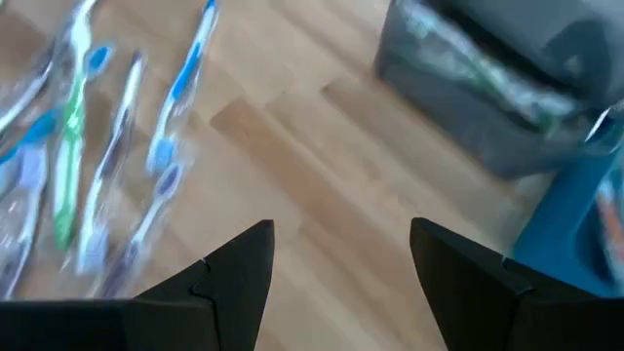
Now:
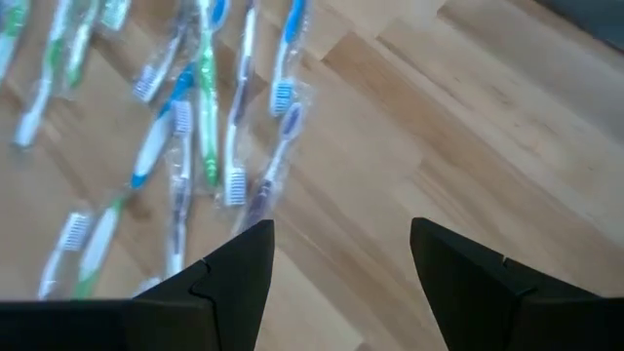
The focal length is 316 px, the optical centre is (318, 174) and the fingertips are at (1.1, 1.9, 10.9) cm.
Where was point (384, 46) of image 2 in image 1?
[271, 115]
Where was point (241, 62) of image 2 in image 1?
[118, 115]
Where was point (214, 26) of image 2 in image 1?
[89, 74]
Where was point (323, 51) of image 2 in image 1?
[211, 112]
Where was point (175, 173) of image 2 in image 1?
[10, 233]
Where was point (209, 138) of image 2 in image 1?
[64, 194]
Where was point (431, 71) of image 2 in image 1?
[313, 143]
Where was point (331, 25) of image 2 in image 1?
[222, 89]
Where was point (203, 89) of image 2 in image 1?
[66, 139]
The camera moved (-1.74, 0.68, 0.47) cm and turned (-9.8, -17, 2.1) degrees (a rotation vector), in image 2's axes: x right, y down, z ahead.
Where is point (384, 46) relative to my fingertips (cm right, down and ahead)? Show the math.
Match in image 1: (271, 115)
Lens distortion: small
Without the rotation = (271, 115) rotated by (9.8, 17, -2.1) degrees = (362, 56)
Disparity in x = 362 - 384 = -22 px
Pixels from centre = 362 - 318 = 44 px
Depth = (focal length · move right - pixels from centre · move ahead) / disparity = (316 · (-1.74) - 44 · 0.47) / (-22) = (-549.84 - 20.68) / (-22) = -570.52 / (-22) = 25.9 cm
Right of the camera = (x - centre x) · depth / focal length = (384 - 318) · 25.9 / 316 = 5.4 cm
Down from the camera = (y - centre y) · depth / focal length = (46 - 174) · 25.9 / 316 = -10.5 cm
From the fingertips = (right, down, depth) - fingertips = (5.4, -10.5, 25.9) - (1.1, 1.9, 10.9) = (4.3, -12.4, 15.0) cm
Between the fingers? no
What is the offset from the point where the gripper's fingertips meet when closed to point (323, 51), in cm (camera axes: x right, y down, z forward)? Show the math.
Match in image 1: (211, 112)
Lens distortion: small
Without the rotation = (211, 112) rotated by (9.8, 17, -2.1) degrees = (303, 61)
Disparity in x = 303 - 323 = -20 px
Pixels from centre = 303 - 318 = -15 px
Depth = (focal length · move right - pixels from centre · move ahead) / disparity = (316 · (-1.74) - (-15) · 0.47) / (-20) = (-549.84 - (-7.05)) / (-20) = -542.79 / (-20) = 27.1 cm
Right of the camera = (x - centre x) · depth / focal length = (323 - 318) · 27.1 / 316 = 0.4 cm
Down from the camera = (y - centre y) · depth / focal length = (51 - 174) · 27.1 / 316 = -10.5 cm
From the fingertips = (right, down, depth) - fingertips = (0.4, -10.5, 27.1) - (1.1, 1.9, 10.9) = (-0.7, -12.4, 16.2) cm
Between the fingers? no
